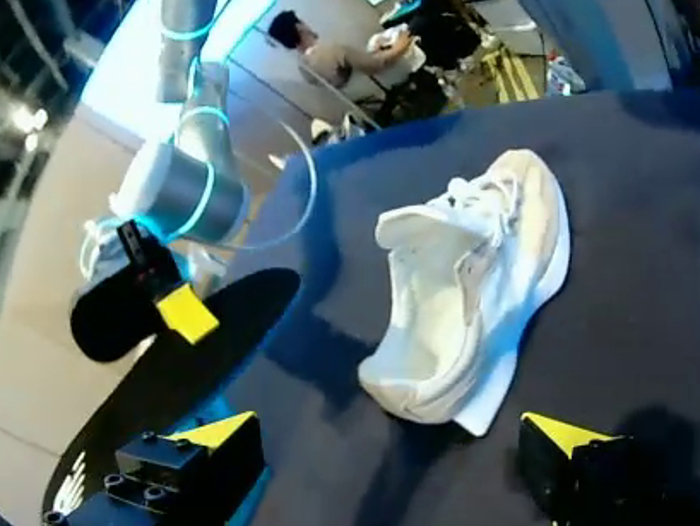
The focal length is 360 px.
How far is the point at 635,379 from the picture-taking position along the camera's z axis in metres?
0.202

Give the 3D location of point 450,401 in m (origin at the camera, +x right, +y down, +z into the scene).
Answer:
(0.076, 0.106, 0.254)

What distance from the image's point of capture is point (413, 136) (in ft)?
2.026

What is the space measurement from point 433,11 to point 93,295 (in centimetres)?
251.6

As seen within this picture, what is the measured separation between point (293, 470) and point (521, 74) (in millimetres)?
2105

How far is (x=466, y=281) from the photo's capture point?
0.805ft

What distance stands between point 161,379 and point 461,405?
0.220 meters

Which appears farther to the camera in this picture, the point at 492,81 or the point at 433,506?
the point at 492,81

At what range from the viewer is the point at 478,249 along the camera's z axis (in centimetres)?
25.4

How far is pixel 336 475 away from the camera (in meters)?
0.381

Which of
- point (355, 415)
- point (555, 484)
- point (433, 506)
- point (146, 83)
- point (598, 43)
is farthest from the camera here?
point (146, 83)

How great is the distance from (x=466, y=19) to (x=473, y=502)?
2769 millimetres

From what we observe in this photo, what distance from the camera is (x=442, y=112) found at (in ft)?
6.541

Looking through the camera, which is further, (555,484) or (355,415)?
(355,415)

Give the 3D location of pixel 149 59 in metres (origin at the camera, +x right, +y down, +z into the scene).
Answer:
(-1.075, -1.066, 1.465)

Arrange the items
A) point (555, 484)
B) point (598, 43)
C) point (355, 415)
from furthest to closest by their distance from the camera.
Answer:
point (598, 43) → point (355, 415) → point (555, 484)

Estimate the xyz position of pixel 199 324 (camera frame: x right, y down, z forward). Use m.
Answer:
(-0.092, 0.036, 0.204)

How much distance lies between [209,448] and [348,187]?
66.2 cm

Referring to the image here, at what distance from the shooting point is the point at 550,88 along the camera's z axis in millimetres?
972

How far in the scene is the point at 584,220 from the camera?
299 mm

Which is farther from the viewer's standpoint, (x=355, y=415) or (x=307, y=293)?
(x=307, y=293)

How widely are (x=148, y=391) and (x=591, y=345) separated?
0.321m

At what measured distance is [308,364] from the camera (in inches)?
20.68
